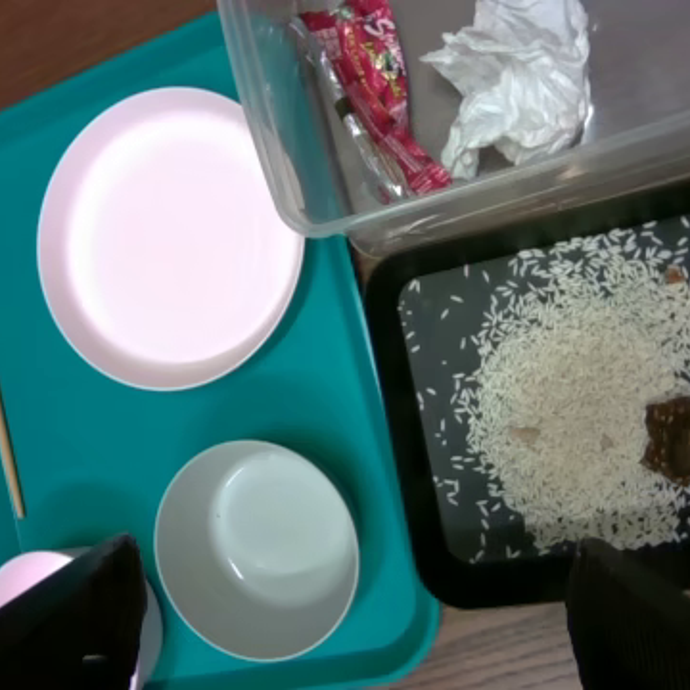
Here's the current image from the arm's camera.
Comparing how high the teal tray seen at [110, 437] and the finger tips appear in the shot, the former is higher.
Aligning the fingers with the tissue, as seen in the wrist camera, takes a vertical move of 7 centimetres up.
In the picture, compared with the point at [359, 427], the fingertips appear lower.
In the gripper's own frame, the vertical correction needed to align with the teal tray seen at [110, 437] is 16 centimetres down.
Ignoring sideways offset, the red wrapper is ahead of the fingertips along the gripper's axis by 32 centimetres.
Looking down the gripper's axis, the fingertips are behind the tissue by 26 centimetres.
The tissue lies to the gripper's right.
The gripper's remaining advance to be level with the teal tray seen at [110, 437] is 28 centimetres.
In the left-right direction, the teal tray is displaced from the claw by 16 centimetres left.
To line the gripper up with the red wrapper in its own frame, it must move 9 centimetres up.
